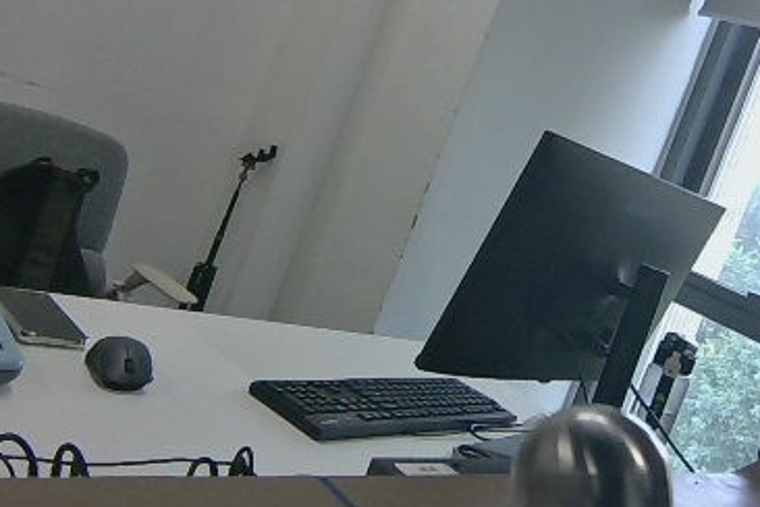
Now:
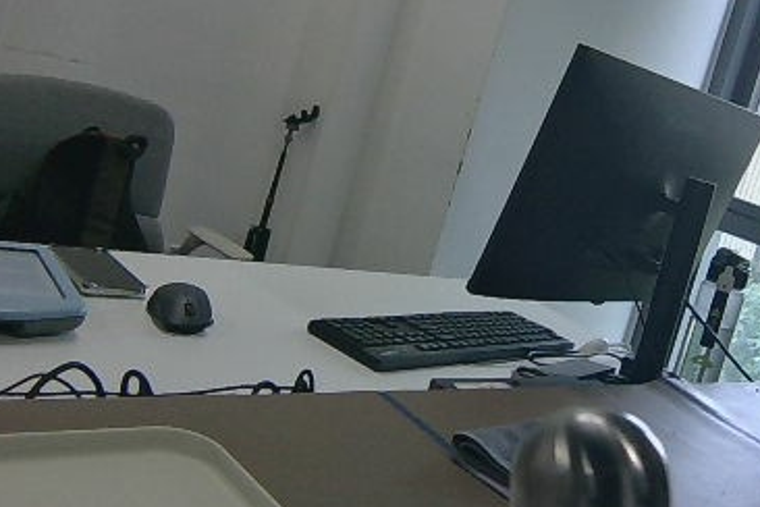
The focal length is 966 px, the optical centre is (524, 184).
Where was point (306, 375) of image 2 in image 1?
[245, 452]
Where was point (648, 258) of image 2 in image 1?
[598, 340]
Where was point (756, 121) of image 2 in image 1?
[712, 208]
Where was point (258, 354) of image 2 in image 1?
[196, 417]
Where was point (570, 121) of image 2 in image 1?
[530, 205]
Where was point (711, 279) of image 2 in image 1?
[657, 362]
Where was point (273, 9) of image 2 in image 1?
[239, 47]
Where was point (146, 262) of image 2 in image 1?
[88, 310]
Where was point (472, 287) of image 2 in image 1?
[421, 363]
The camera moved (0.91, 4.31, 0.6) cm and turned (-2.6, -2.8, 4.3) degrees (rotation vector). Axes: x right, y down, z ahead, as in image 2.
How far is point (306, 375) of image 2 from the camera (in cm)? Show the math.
Match in image 1: (245, 452)
Lens distortion: small
Corrected for the turn = (245, 452) rotated by (2.6, 2.8, -4.3) degrees = (317, 420)
Disparity in y = 420 - 375 = 45 px
Pixels from centre = 420 - 184 = 236 px
Depth = (focal length × move down - pixels from centre × move ahead) / disparity = (966 × 4.31 - 236 × 0.6) / 45 = (4163.46 - 141.6) / 45 = 4021.86 / 45 = 89.4 cm
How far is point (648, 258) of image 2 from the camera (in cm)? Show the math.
Match in image 1: (598, 340)
Lens distortion: small
Corrected for the turn = (598, 340) rotated by (2.6, 2.8, -4.3) degrees = (655, 288)
Disparity in y = 288 - 258 = 30 px
Pixels from centre = 288 - 184 = 104 px
Depth = (focal length × move down - pixels from centre × move ahead) / disparity = (966 × 4.31 - 104 × 0.6) / 30 = (4163.46 - 62.4) / 30 = 4101.06 / 30 = 136.7 cm
